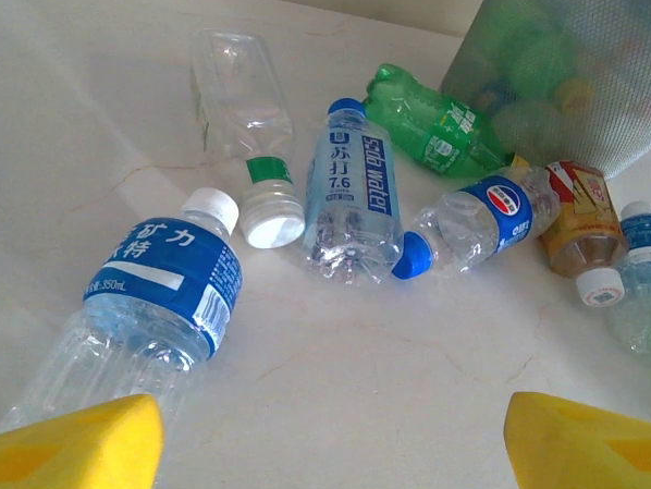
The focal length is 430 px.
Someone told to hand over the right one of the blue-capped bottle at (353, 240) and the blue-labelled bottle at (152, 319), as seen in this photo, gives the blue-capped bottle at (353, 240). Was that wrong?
no

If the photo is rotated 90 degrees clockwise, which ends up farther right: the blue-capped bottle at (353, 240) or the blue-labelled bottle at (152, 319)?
the blue-capped bottle

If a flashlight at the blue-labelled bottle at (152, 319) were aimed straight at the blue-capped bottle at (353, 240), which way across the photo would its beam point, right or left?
right

